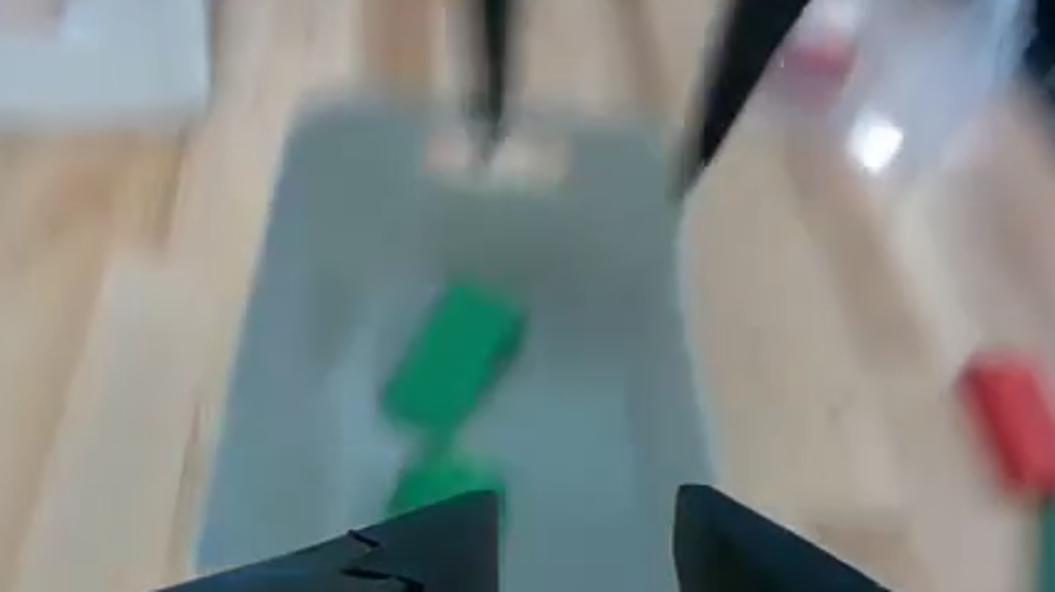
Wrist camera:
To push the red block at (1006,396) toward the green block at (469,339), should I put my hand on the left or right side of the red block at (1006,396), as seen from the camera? right
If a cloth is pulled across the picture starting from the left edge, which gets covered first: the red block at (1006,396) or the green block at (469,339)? the green block
